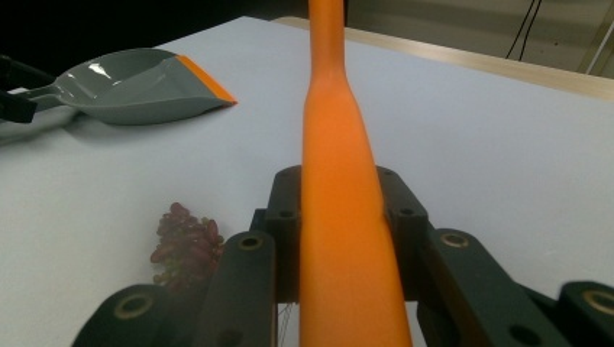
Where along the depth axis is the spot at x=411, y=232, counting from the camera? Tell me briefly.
The distance between the lens and the spot at x=411, y=232 is 7.6 cm.
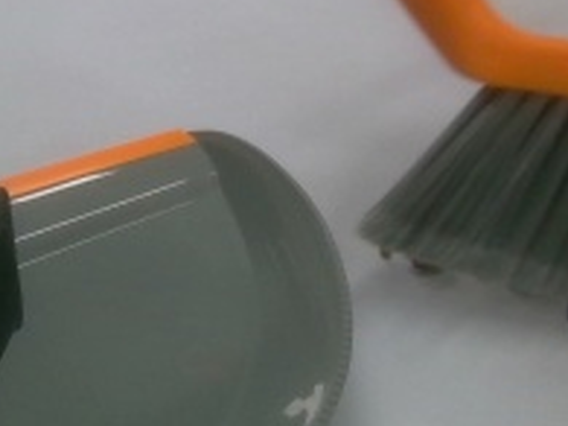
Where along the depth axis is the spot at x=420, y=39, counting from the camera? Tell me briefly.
The distance between the lens and the spot at x=420, y=39 is 36.4 cm.
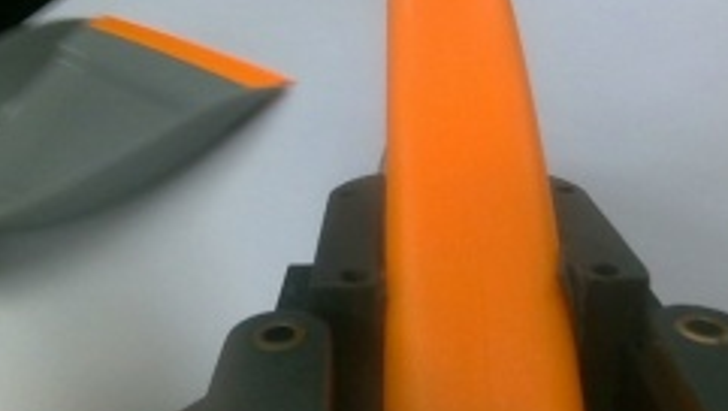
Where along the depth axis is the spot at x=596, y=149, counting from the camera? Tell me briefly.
The distance between the lens and the spot at x=596, y=149 is 21.2 cm.
